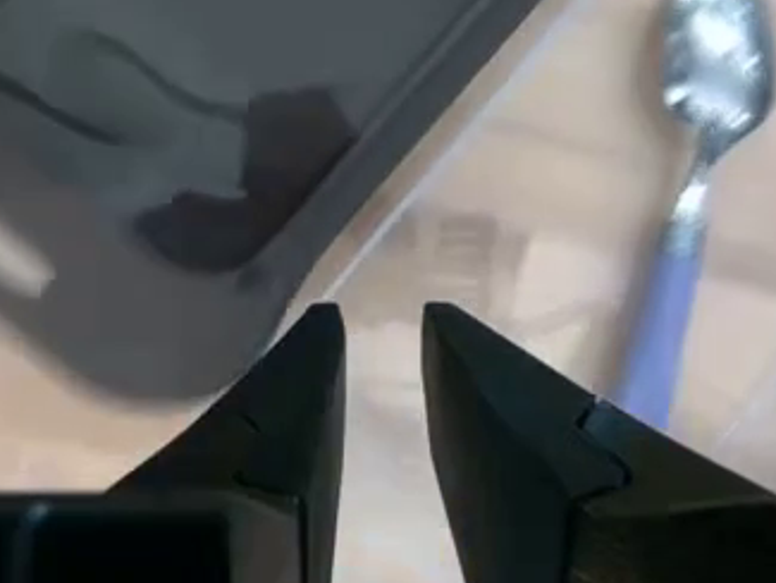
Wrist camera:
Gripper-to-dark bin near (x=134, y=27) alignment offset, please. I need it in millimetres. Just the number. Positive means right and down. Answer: [-62, -25]
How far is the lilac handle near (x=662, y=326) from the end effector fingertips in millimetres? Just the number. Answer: 143
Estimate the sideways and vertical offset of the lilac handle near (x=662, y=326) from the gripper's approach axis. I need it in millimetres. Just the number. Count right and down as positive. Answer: [88, 56]
